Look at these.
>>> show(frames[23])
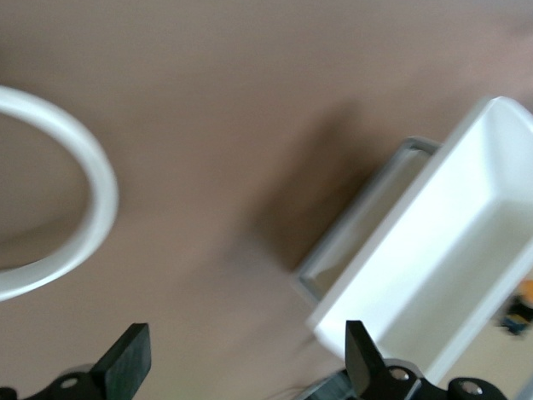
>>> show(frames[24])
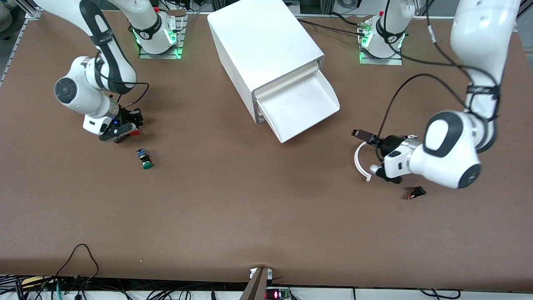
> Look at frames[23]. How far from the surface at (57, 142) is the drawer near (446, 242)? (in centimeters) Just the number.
40.8
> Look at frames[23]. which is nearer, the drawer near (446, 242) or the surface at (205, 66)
surface at (205, 66)
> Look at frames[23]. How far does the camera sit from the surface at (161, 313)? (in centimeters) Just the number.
39.2
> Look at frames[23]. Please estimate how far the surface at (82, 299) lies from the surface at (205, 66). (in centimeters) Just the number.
25.2
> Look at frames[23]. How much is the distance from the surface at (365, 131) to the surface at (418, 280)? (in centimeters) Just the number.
19.9
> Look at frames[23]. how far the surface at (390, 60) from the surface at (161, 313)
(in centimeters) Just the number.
41.3
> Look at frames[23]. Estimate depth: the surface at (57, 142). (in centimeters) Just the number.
25.1
